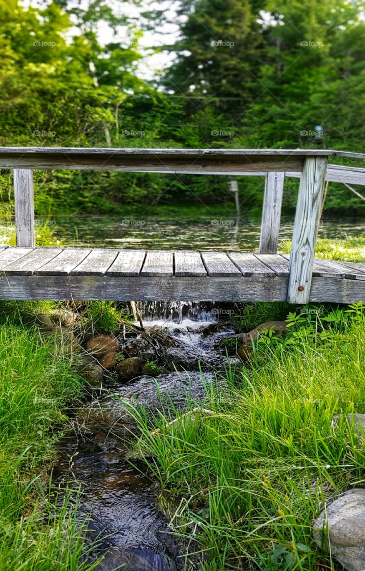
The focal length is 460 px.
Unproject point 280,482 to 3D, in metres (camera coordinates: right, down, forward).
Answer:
(0.41, 0.81, 1.89)

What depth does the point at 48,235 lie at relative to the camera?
555 cm

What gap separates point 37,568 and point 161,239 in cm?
582

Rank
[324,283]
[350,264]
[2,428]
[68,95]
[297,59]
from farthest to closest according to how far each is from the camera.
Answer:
1. [297,59]
2. [68,95]
3. [350,264]
4. [324,283]
5. [2,428]

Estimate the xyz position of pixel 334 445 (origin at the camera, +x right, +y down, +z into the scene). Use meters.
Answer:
(0.62, 0.66, 1.88)

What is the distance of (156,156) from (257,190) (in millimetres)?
12050

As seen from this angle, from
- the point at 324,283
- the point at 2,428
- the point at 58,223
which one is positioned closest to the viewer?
the point at 2,428

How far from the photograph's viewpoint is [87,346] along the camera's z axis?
373 cm

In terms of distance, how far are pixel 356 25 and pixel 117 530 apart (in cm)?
1836

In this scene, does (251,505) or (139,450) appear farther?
(139,450)

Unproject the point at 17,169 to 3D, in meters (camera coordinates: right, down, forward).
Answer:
(-1.31, -0.92, 3.63)

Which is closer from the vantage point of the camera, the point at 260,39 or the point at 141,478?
the point at 141,478

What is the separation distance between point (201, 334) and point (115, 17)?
49.8 ft

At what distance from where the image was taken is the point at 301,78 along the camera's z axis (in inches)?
627

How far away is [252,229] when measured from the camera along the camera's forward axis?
29.6ft

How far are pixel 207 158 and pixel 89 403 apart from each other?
6.05ft

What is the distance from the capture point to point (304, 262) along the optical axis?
10.4ft

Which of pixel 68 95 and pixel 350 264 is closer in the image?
pixel 350 264

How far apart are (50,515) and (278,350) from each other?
71.4 inches

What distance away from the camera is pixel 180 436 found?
2.31 metres

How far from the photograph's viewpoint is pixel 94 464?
8.27 feet

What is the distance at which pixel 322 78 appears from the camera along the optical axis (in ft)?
50.5

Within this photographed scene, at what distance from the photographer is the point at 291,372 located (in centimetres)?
261
